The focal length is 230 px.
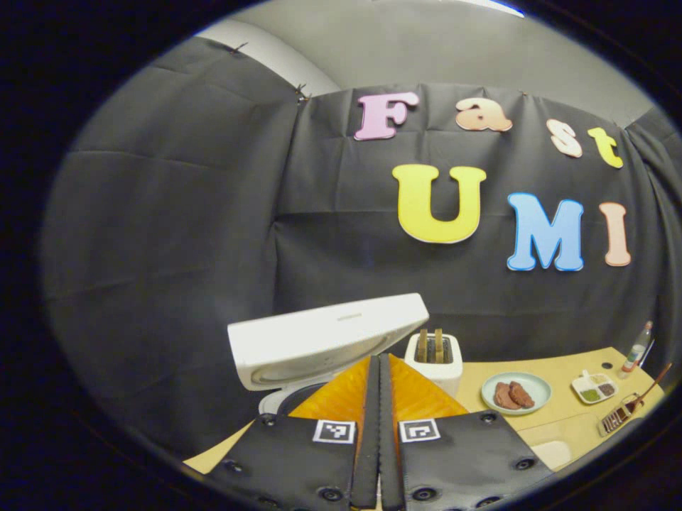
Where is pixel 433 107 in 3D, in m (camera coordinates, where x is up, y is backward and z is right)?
(0.805, -0.791, 0.402)

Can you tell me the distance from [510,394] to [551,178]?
90.0 cm

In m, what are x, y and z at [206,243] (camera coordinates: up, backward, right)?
(0.052, -0.727, -0.496)

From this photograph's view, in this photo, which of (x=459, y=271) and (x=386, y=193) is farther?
(x=386, y=193)

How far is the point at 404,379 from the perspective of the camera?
100 mm

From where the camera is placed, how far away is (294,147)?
3.546 ft

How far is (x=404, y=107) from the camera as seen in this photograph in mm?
849

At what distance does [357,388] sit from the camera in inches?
3.73

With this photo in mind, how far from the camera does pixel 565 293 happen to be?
0.53 m

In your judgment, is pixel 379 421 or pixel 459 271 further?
pixel 459 271

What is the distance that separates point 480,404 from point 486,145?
3.402 feet

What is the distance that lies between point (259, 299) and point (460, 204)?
36.63 inches

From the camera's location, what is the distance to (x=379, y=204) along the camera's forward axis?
845mm

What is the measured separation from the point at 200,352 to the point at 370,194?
3.168ft

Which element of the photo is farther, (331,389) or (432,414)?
(331,389)

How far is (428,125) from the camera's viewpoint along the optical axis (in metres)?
0.80

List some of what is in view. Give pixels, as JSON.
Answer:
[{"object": "white rice cooker", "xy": [317, 348]}]

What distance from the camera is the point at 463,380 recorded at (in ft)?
1.61
